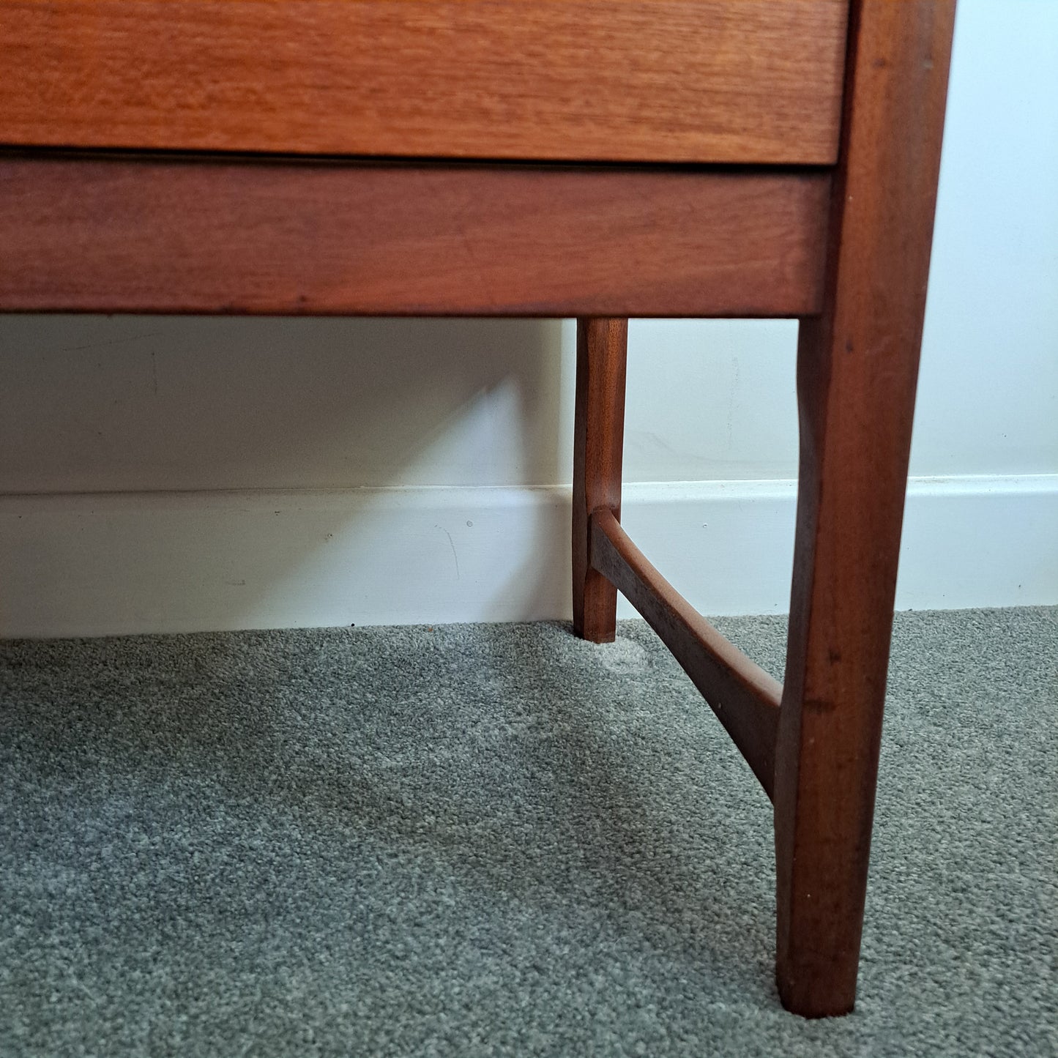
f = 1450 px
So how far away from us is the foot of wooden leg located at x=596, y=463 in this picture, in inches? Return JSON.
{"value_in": 41.4}
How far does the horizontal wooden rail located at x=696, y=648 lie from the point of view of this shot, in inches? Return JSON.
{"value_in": 31.3}
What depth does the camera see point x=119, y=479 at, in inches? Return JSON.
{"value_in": 42.7}
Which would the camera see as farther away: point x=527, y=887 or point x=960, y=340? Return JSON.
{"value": "point x=960, y=340"}
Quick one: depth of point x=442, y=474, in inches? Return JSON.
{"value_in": 44.2}
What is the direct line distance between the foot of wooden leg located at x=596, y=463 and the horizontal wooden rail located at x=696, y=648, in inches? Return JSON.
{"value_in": 11.2}
